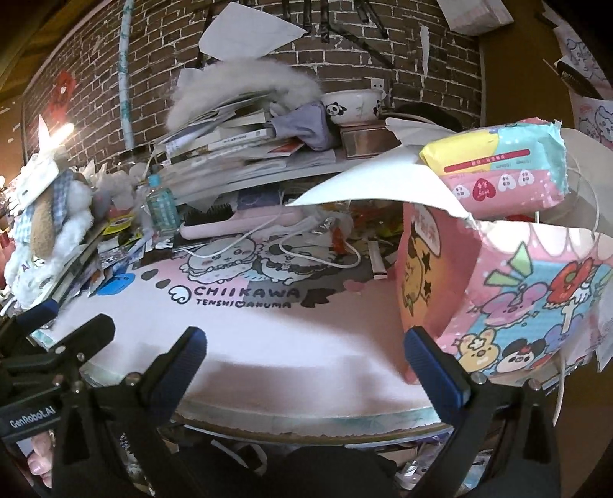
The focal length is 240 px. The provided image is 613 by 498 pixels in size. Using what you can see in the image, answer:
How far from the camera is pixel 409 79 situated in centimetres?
48.1

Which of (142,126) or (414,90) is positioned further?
(142,126)

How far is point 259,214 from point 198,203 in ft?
0.346

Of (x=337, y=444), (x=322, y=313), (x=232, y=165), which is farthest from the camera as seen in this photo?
(x=232, y=165)

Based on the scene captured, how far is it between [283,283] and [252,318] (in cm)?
5.7

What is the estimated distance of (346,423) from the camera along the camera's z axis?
0.130m

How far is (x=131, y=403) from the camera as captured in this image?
2.07 inches

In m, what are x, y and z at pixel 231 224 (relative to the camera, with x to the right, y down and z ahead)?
(-0.110, -0.052, 0.334)

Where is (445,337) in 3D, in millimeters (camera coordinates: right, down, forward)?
(78, 43, 110)

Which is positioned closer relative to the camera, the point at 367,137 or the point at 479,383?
the point at 479,383

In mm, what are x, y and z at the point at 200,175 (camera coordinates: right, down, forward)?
(-184, -146, 362)

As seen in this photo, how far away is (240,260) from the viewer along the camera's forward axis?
0.973 ft

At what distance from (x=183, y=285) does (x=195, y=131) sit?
298 millimetres

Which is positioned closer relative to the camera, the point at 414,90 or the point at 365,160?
the point at 365,160

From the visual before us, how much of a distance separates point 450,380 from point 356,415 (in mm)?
99

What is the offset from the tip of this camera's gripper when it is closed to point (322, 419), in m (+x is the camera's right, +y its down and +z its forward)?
(0.010, 0.074, 0.005)

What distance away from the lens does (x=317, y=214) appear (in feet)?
1.166

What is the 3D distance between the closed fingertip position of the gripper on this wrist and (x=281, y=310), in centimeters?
9.8

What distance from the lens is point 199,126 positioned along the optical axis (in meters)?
0.355

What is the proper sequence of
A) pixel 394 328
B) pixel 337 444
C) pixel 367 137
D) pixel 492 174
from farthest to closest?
pixel 367 137 → pixel 394 328 → pixel 337 444 → pixel 492 174

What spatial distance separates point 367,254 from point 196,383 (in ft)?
0.778

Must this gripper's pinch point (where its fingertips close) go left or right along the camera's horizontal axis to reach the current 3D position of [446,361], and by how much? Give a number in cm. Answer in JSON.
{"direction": "right", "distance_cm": 5.3}

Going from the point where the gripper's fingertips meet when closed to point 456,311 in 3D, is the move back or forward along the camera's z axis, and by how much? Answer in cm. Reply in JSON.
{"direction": "back", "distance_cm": 3.4}

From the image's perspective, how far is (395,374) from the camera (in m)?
0.156

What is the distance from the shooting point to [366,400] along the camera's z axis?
0.467 ft

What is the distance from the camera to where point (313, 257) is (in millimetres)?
292

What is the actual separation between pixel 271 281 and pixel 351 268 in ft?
0.303
